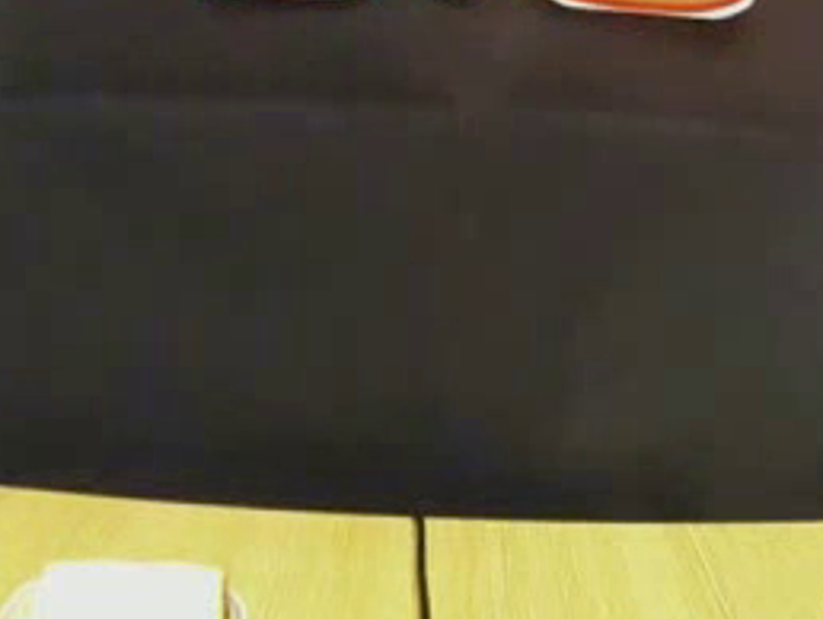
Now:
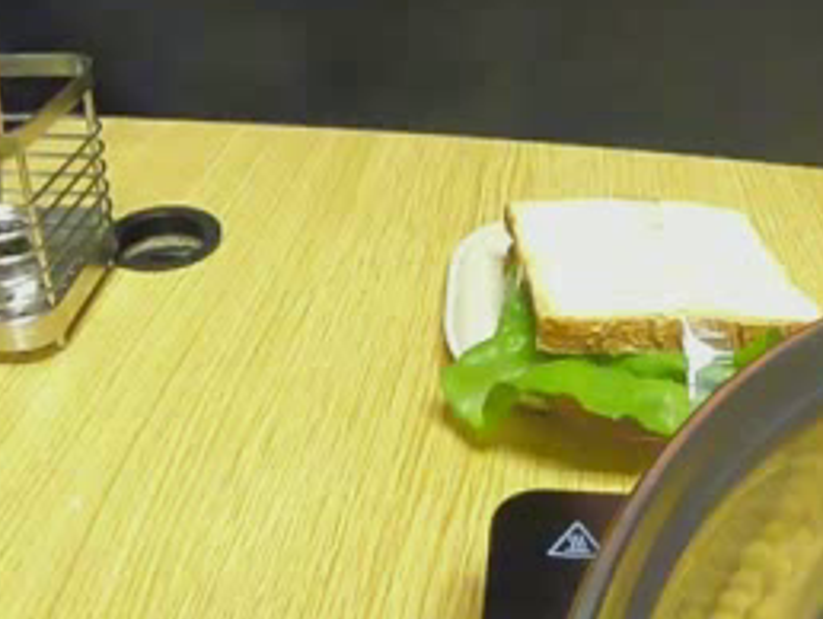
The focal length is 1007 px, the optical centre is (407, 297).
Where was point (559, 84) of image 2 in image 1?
[169, 442]
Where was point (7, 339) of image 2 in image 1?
out of view
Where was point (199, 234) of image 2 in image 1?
out of view
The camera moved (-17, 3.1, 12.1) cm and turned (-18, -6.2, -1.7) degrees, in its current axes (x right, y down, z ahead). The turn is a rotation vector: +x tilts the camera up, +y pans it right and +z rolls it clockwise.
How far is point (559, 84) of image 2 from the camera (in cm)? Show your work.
Match in image 1: (169, 442)
Lens distortion: too large to triangulate
Depth ≈ 54.0 cm
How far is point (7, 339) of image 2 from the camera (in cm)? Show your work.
Match in image 1: out of view, so can't triangulate
Depth ≈ 34.6 cm
